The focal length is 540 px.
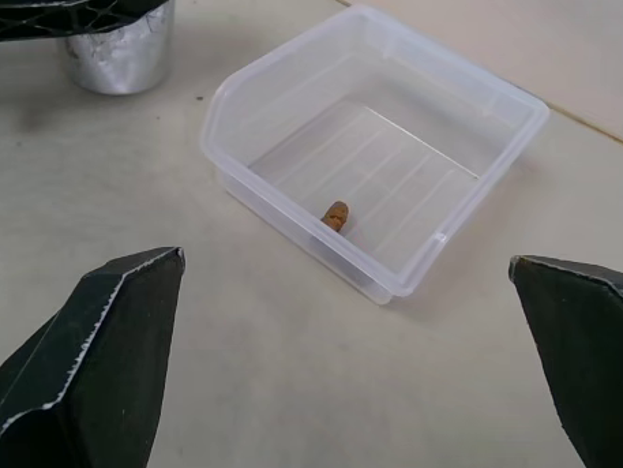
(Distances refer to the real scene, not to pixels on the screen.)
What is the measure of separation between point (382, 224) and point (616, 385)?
16.9 centimetres

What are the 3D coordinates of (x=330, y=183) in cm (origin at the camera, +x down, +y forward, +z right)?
(-2.4, 25.0, 0.9)

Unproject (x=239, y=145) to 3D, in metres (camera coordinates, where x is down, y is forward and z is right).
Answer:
(-0.040, 0.243, -0.033)

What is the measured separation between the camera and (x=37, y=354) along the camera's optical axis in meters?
0.063

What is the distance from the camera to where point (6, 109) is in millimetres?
248

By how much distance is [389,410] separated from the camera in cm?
19.0

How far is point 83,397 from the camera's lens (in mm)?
62

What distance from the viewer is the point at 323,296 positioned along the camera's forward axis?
0.215m

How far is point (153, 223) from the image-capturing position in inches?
8.84

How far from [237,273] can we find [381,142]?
106 mm

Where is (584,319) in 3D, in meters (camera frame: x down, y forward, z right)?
(0.013, 0.081, 0.041)

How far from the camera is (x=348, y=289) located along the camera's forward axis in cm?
21.9

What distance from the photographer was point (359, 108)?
285mm

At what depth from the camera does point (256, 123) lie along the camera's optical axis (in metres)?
0.248

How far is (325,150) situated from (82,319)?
0.674ft

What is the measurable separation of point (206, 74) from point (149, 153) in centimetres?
6.4

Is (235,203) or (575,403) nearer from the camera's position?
(575,403)

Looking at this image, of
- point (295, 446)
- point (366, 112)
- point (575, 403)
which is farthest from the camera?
point (366, 112)

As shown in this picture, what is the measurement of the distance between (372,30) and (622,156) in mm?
155

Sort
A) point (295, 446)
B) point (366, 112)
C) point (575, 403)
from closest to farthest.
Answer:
1. point (575, 403)
2. point (295, 446)
3. point (366, 112)

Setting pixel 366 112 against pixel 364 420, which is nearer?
pixel 364 420

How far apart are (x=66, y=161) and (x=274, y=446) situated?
0.152 meters

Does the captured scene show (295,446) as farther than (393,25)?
No
